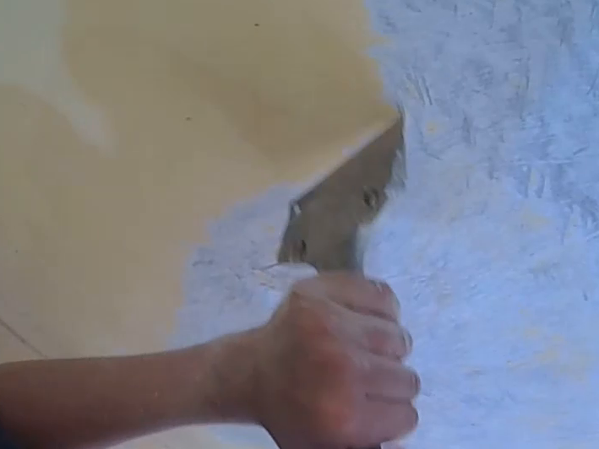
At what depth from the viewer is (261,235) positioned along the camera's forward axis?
366mm

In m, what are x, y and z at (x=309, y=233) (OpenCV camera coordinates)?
(0.005, 0.005, 0.282)

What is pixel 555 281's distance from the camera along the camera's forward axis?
0.858 ft

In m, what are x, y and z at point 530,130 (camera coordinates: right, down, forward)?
(0.103, -0.043, 0.212)

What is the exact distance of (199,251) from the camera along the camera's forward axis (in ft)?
1.387

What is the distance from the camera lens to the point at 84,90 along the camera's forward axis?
327 millimetres

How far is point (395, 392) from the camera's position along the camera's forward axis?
230 millimetres

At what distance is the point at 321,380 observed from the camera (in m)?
0.217

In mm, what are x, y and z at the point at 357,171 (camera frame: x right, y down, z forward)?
(30, -27, 262)

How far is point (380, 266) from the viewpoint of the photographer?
1.061 ft

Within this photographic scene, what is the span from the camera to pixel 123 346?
72.3 centimetres

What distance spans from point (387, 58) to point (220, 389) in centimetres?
18.8

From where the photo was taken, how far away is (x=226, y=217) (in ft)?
1.200
